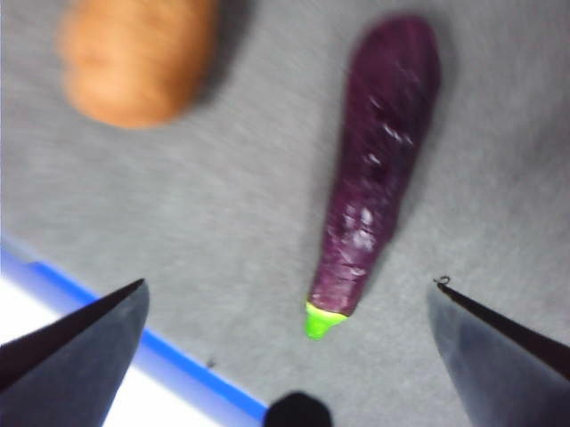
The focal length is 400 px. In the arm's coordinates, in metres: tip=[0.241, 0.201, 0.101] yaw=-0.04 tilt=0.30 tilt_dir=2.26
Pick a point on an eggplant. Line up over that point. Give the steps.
Eggplant: at (394, 75)
Where the gripper would land: (319, 244)
Gap right in the image ≈ 0.032 m
Gap up in the image ≈ 0.079 m
Image right, in the arm's axes = (cos(yaw), sin(yaw)) = (cos(-0.04), sin(-0.04)) = (0.999, -0.040)
Image up, in the arm's axes = (-sin(yaw), cos(yaw)) = (0.040, 0.999)
Move = gap right × image right + gap up × image up = 0.032 × (0.999, -0.040) + 0.079 × (0.040, 0.999) = (0.035, 0.078) m
Goal = tip + move = (0.241, 0.201) + (0.035, 0.078) = (0.276, 0.279) m
Distance to move = √(0.035² + 0.078²) = 0.085 m
Lined up already (within 0.02 m)? 0.085 ≥ 0.02, so no
